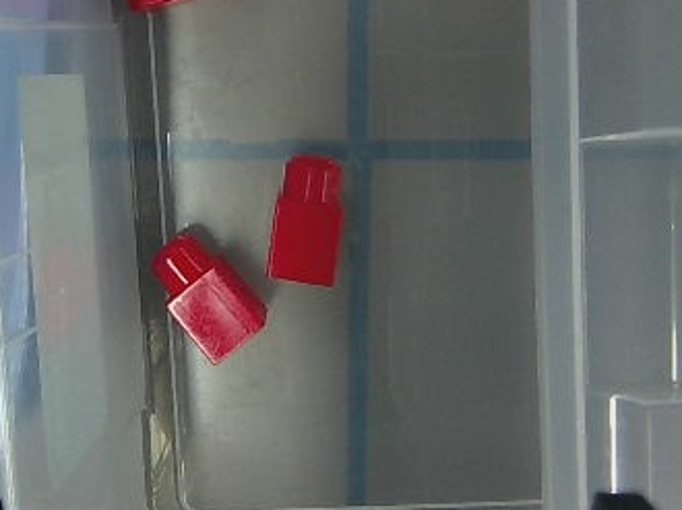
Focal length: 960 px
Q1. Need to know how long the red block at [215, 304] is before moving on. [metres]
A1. 0.06

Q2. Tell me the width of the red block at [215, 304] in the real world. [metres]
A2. 0.03

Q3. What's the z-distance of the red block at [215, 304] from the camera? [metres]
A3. 0.44

